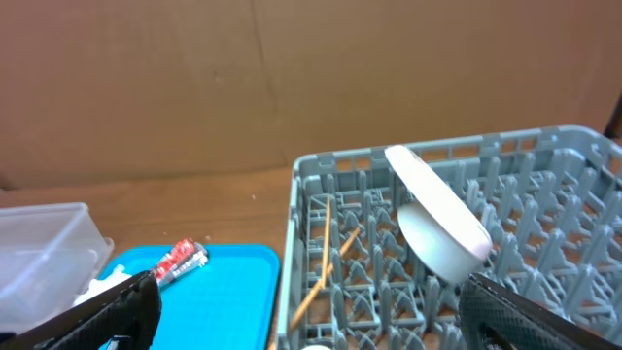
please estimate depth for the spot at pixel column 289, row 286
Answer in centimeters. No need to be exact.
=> 35 cm.
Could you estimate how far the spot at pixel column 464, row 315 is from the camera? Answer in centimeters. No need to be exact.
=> 9 cm.
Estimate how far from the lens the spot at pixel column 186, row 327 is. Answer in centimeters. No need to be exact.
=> 43 cm.
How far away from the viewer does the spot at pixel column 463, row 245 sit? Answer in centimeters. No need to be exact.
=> 34 cm.
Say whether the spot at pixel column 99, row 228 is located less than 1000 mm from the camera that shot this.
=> Yes.
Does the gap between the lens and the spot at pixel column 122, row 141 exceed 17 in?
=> Yes.
